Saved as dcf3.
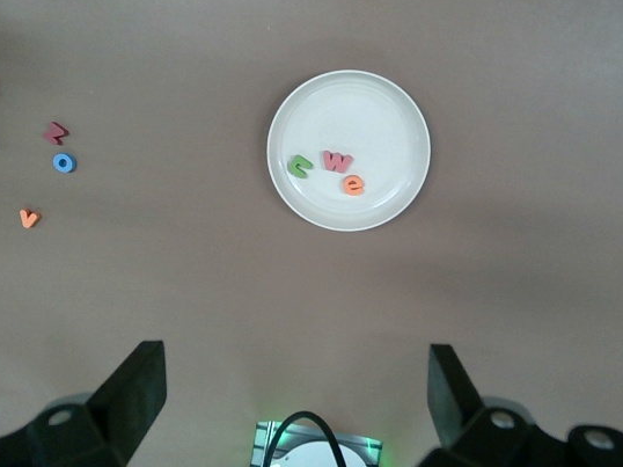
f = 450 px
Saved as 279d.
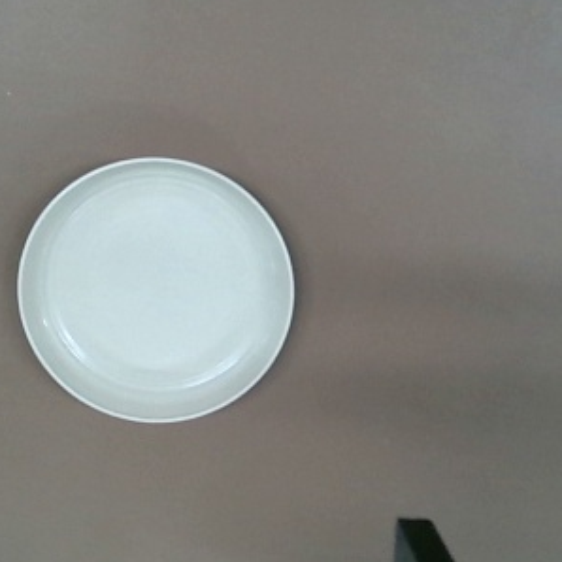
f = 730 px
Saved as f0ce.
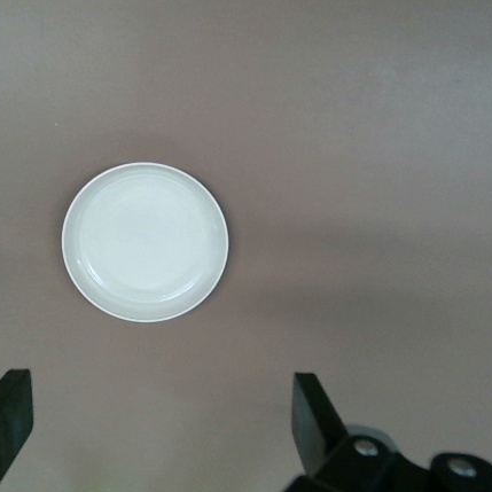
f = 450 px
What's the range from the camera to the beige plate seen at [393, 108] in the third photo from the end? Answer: Maybe 0.539 metres.
